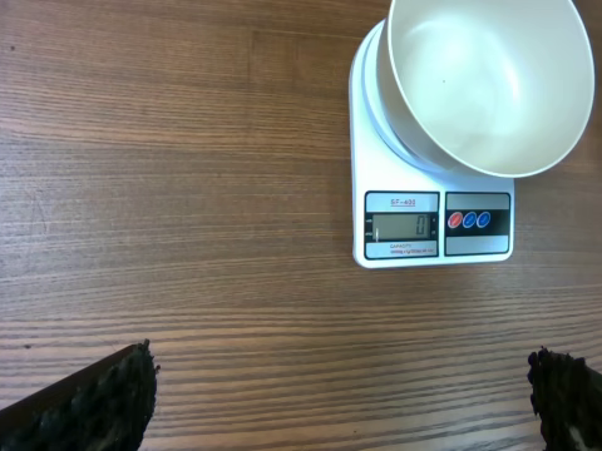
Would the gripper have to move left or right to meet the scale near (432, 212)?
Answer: right
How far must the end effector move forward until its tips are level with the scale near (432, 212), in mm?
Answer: 242 mm
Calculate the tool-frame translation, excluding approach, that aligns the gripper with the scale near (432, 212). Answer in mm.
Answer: 66 mm to the right and 67 mm down
